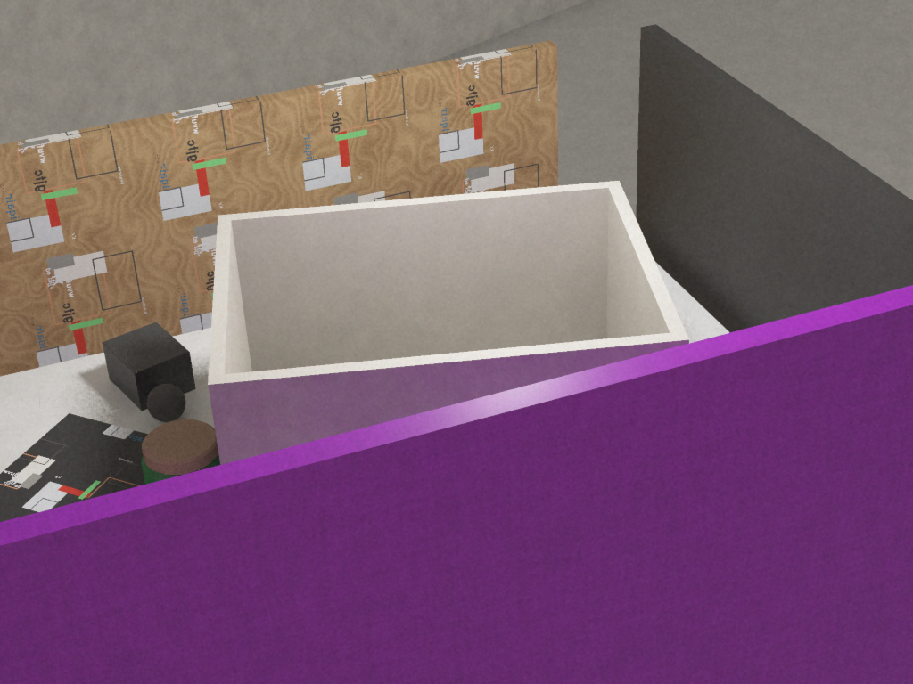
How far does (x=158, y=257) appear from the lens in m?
1.911

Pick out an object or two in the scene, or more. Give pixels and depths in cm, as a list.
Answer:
- ball [166, 403]: 155.1 cm

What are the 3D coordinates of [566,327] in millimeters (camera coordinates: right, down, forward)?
(115, -15, 1586)

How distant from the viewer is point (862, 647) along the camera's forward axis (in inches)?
43.84

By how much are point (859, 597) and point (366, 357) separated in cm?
64.9

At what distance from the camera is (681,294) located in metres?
1.749

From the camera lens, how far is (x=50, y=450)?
1497 mm

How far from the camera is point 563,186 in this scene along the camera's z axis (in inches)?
59.41

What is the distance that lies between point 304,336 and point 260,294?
0.219 feet

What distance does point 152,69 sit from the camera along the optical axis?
3.977 m

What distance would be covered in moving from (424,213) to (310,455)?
2.224 ft

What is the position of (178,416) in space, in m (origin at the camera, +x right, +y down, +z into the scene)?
(-0.287, 0.077, 1.566)

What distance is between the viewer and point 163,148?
1840 millimetres

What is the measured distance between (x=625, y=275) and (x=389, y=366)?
0.312m

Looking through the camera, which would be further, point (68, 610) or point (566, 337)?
point (566, 337)

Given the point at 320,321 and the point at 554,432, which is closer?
the point at 554,432

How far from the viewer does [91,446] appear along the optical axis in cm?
149.9

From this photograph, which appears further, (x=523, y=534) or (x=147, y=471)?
(x=147, y=471)
